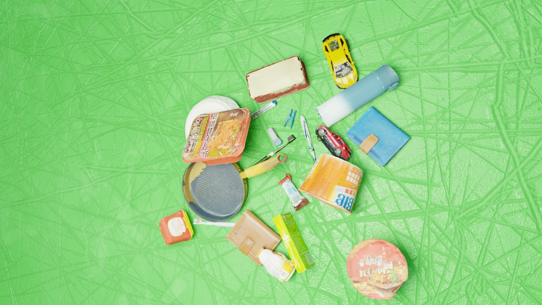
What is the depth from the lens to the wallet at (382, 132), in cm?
100.7
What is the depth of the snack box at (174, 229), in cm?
115.9
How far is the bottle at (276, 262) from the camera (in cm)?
104.9
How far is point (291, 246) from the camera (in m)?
1.022
